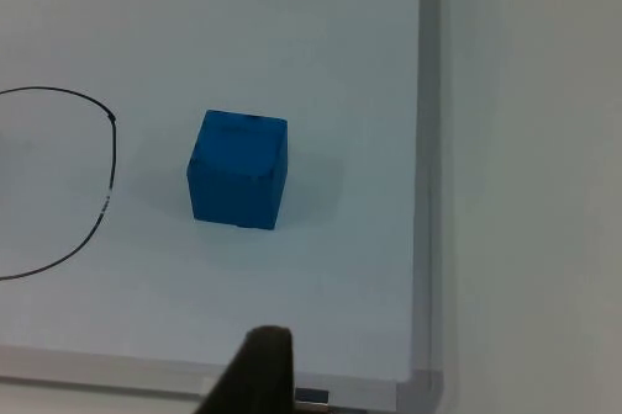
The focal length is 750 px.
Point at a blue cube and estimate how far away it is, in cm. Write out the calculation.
Pixel: (240, 170)
Edge pixels: (230, 224), (243, 113)
Apparent size = √((243 − 230)² + (224 − 113)²) = 112 px
Real size ≈ 6.7 cm
Depth = focal length × real size ÷ apparent size = 750 × 6.7 ÷ 112 = 44.9 cm
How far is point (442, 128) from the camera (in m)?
0.512
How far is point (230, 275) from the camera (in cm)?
43.3
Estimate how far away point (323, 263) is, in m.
0.438
